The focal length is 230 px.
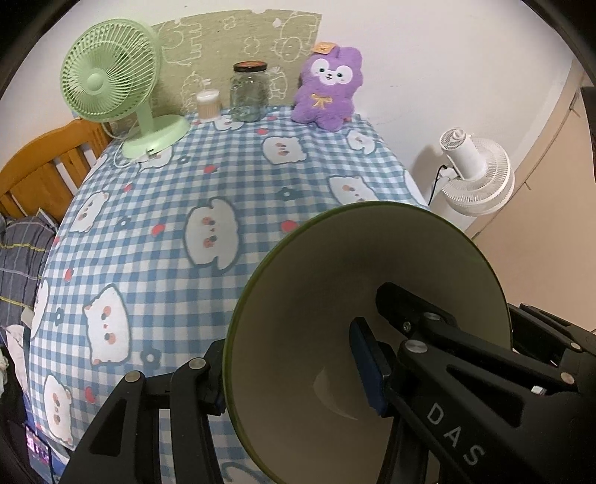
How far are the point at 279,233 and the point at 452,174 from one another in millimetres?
598

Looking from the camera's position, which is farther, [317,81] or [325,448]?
[317,81]

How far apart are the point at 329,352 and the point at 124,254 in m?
0.294

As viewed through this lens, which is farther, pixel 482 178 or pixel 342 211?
pixel 482 178

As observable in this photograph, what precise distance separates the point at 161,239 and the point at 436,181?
0.713 m

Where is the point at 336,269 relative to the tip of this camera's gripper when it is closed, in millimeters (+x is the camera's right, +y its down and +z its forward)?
(17, -30, -23)

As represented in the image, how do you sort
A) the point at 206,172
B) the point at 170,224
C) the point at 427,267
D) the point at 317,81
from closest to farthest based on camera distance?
the point at 427,267, the point at 170,224, the point at 206,172, the point at 317,81

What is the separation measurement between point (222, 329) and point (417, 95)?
740 millimetres

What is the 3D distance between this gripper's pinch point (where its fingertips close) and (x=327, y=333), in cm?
2.1

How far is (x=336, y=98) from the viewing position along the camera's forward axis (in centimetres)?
39.1

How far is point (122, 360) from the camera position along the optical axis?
0.594ft

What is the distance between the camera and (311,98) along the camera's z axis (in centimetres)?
39.8

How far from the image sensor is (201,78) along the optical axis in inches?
14.81

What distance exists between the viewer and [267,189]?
330 millimetres

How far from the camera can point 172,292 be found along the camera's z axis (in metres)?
0.232

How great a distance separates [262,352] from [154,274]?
22.8 centimetres

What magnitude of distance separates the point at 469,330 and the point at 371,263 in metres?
0.066

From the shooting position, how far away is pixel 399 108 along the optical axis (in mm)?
519

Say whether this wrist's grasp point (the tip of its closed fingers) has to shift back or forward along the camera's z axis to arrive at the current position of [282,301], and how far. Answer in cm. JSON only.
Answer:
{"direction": "back", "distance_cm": 3.9}

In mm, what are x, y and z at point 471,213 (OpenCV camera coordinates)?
(516, -143, 542)

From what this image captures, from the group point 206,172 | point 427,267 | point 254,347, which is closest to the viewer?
point 254,347

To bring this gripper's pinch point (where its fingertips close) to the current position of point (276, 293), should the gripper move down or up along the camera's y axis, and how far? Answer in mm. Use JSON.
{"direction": "up", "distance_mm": 22}

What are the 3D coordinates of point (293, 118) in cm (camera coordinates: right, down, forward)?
(-1.6, -32.2, 44.8)

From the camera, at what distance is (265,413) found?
74 mm

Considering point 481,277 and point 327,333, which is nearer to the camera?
point 481,277

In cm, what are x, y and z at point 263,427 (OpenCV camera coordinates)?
(-1.4, 6.2, 6.7)

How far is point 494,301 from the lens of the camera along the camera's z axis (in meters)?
0.080
